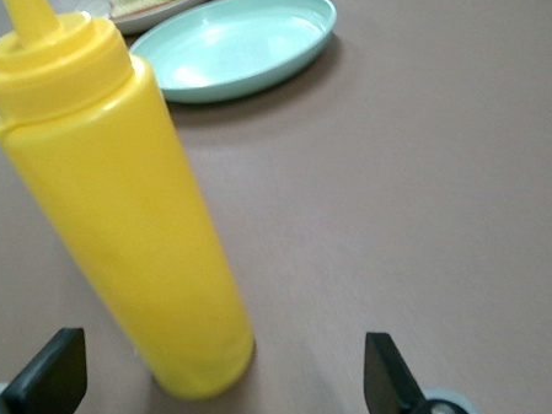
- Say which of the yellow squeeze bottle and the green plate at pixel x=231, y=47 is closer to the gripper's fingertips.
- the yellow squeeze bottle
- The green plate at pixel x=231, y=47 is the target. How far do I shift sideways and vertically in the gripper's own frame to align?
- left 1.4 cm, then up 14.2 cm
